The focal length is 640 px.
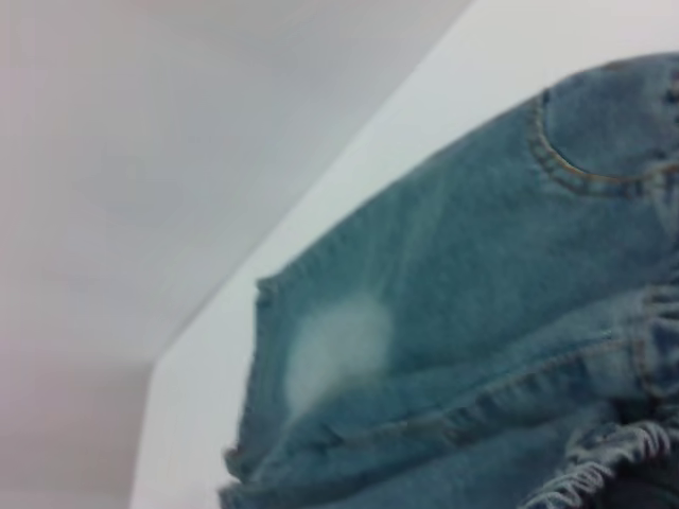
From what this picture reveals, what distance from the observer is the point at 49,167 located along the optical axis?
1.845 feet

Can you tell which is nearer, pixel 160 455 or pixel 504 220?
pixel 504 220

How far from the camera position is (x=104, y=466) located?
1.075 m

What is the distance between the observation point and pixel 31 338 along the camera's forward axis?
869 mm

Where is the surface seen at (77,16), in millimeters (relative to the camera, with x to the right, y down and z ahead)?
(-175, -155, 422)

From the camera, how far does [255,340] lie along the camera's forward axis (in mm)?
615

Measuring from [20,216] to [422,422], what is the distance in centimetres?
46.9

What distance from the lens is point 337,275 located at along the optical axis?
1.622 ft

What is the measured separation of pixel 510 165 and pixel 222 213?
36.2cm

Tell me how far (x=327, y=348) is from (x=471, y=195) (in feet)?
0.579

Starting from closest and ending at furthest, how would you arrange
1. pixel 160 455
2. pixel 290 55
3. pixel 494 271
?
pixel 494 271, pixel 290 55, pixel 160 455

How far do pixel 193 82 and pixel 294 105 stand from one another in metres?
0.079

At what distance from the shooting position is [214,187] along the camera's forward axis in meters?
0.596

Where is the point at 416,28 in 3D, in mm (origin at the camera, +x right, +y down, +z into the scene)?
(48, -157, 448)

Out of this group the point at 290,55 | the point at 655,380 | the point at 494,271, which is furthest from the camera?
the point at 290,55

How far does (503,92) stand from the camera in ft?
1.266

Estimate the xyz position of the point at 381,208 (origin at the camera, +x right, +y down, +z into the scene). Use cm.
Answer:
(2.5, -3.3, 45.5)

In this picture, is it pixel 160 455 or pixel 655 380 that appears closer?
pixel 655 380

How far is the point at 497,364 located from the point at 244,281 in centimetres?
44.3

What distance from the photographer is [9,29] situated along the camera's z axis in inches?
16.91

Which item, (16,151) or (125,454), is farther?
(125,454)

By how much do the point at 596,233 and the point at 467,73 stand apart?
181 millimetres

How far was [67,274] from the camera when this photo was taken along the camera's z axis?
72.3 centimetres
